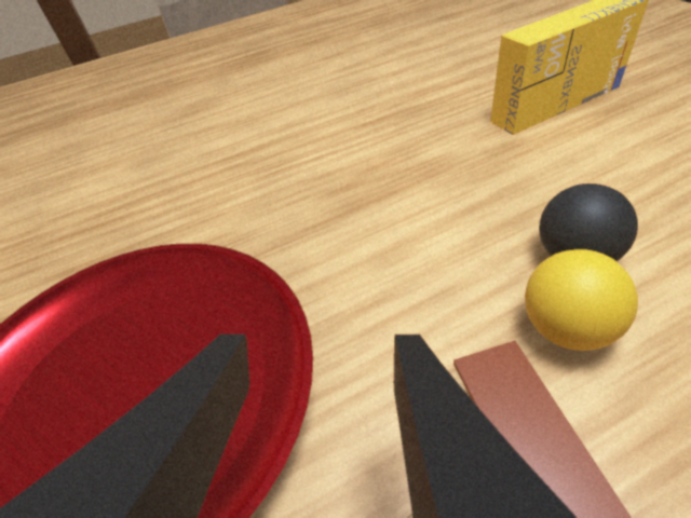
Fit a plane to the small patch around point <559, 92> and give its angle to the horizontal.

approximately 90 degrees

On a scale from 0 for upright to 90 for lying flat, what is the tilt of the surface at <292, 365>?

approximately 58 degrees

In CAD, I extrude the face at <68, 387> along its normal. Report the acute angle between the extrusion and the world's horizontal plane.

approximately 90 degrees

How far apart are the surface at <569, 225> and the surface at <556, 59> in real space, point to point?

approximately 13.9 cm

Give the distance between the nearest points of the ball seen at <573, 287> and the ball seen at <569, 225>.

approximately 0.5 cm

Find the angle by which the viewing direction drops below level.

approximately 46 degrees

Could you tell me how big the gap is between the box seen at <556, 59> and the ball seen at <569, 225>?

approximately 9.2 cm

